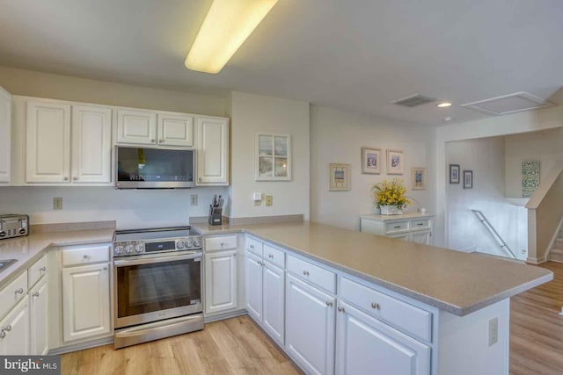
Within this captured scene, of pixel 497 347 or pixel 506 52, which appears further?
pixel 506 52

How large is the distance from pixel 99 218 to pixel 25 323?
4.13ft

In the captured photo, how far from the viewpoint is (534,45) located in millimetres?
2131

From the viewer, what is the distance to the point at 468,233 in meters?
5.51

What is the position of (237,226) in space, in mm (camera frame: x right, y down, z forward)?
(-478, 417, 3123)

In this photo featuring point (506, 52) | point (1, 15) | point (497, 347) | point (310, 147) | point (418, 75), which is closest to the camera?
point (497, 347)

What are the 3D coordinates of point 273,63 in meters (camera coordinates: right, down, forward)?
(-0.07, -1.05, 2.46)

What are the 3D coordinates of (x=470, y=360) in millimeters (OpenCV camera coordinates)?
(839, 770, 1289)

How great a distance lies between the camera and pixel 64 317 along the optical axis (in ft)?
7.48

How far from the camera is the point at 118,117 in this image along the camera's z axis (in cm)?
270

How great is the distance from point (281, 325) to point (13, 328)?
1.65m

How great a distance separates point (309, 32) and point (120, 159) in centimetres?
193

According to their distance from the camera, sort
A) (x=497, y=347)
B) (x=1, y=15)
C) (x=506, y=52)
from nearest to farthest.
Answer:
1. (x=497, y=347)
2. (x=1, y=15)
3. (x=506, y=52)

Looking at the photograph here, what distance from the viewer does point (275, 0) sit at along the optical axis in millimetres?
1446

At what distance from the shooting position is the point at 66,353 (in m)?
2.32

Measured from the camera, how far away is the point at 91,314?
237 centimetres

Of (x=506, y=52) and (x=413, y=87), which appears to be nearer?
(x=506, y=52)

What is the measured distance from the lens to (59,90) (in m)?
2.74

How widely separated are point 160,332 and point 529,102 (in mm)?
4763

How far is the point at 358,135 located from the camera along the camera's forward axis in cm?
430

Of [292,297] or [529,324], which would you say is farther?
[529,324]

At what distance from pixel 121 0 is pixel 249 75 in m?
1.25

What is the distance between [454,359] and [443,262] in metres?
0.56
